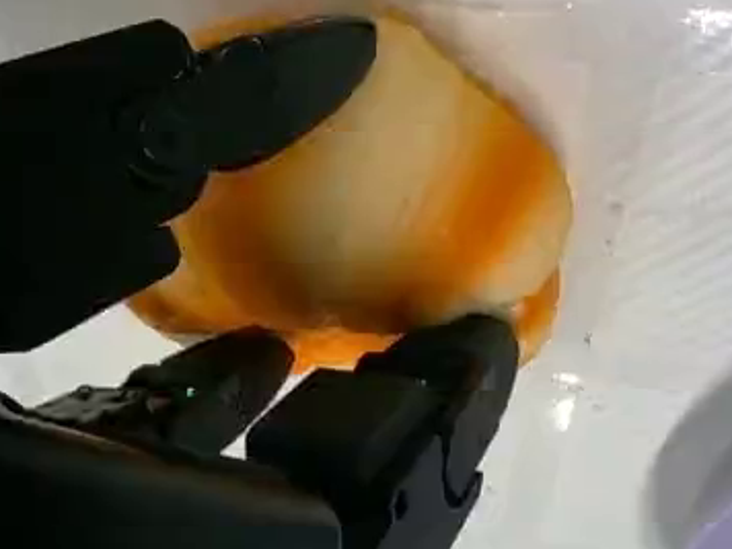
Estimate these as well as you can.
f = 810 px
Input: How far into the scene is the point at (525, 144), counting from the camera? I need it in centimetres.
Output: ~16.9 centimetres
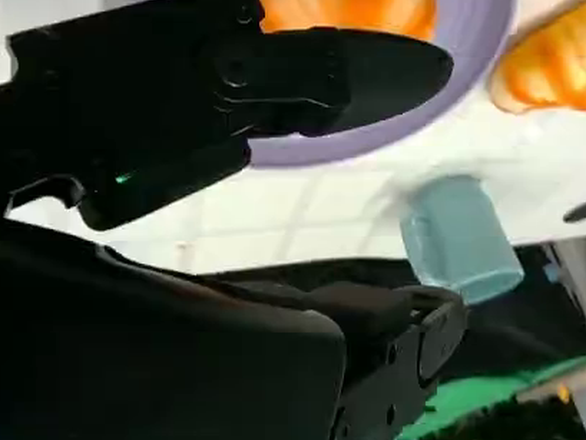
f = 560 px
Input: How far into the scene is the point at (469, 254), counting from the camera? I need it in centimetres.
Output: ~45.5 centimetres
